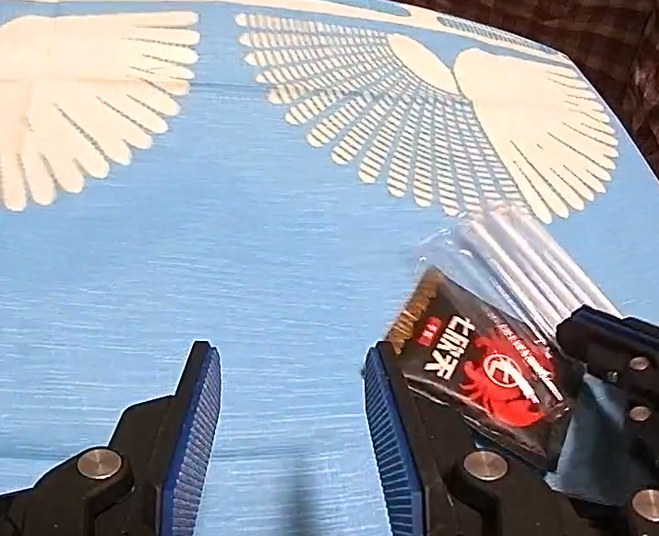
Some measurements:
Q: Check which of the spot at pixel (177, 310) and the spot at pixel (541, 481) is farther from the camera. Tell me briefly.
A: I think the spot at pixel (177, 310).
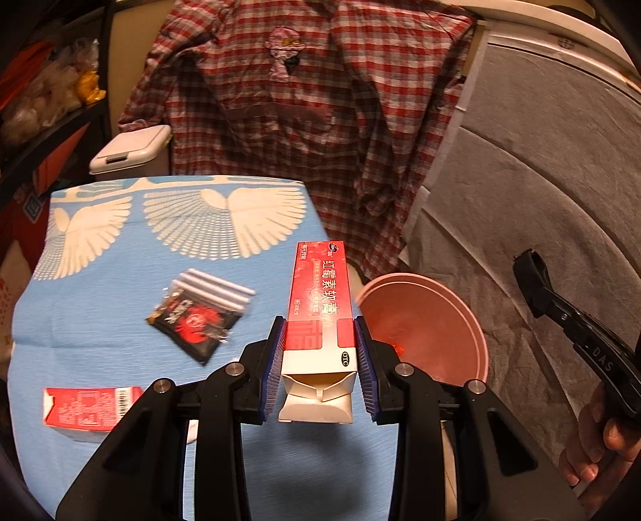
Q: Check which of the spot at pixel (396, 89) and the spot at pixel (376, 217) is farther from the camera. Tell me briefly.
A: I think the spot at pixel (376, 217).
